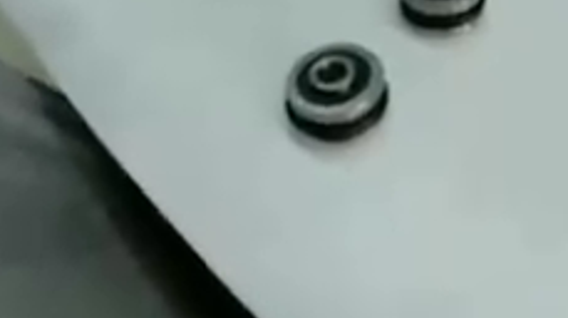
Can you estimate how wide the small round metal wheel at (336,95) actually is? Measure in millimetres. Maybe 40 millimetres.
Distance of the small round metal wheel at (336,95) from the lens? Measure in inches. The small round metal wheel at (336,95) sits about 8.1 inches away.
